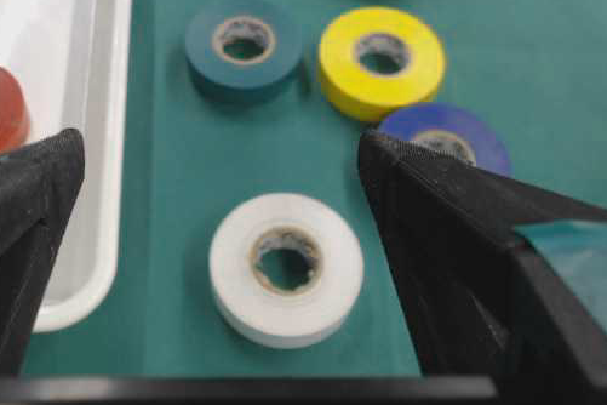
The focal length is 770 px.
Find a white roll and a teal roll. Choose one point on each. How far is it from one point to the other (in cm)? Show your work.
White roll: at (274, 315), depth ≈ 36.8 cm
Teal roll: at (244, 43), depth ≈ 48.9 cm
Difference in the image plane ≈ 14.2 cm
Depth difference = 48.9 - 36.8 = 12.1 cm
Straight-line distance = √(difference in the image plane² + depth difference²) = √(14.2² + 12.1²) = 18.7 cm
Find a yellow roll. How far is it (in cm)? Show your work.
Pixel: (365, 93)
Opposite edges: (321, 84), (437, 36)
Span in the image = √((437 - 321)² + (84 - 36)²) = 126 px
Physical span ≈ 7.8 cm
Distance from the camera = focal length · physical span / span in the image = 770 · 7.8 / 126 = 47.7 cm
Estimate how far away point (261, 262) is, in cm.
40.1
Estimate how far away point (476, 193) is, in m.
0.117
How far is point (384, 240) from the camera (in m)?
0.150
